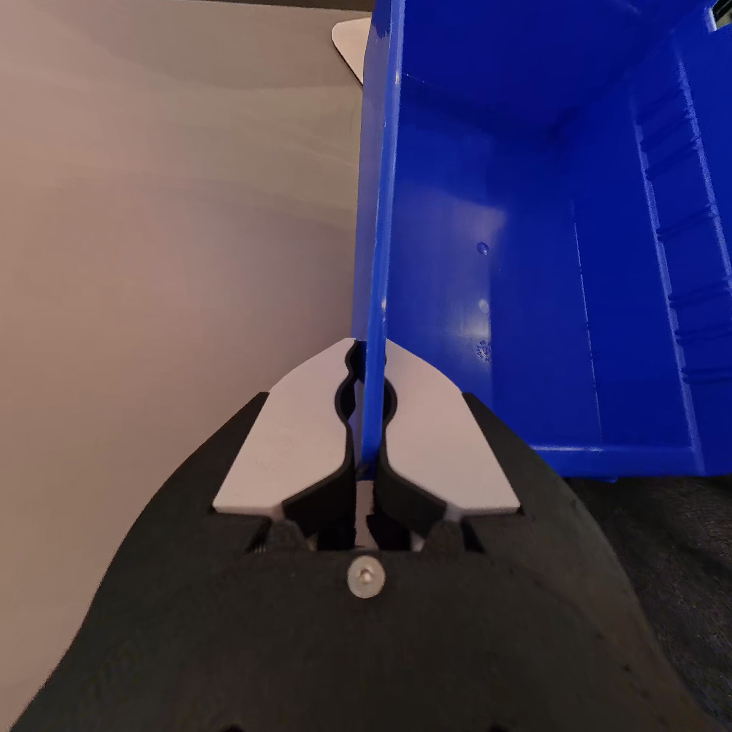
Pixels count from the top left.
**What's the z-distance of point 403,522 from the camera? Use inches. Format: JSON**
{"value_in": 2.9}

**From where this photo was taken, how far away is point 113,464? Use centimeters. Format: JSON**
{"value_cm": 21.9}

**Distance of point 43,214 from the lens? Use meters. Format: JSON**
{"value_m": 0.239}

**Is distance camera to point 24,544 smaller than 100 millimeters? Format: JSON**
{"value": false}

